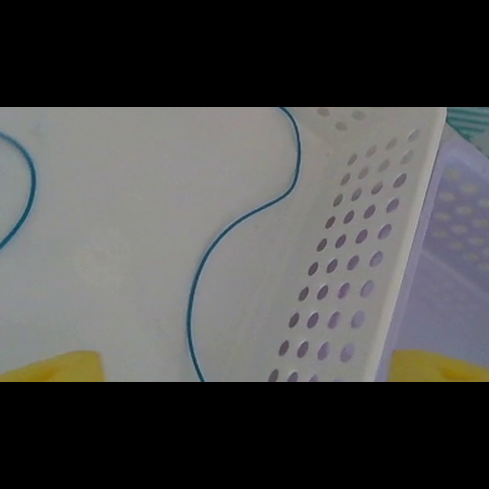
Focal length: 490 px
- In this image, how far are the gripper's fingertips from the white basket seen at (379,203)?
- roughly 17.0 cm
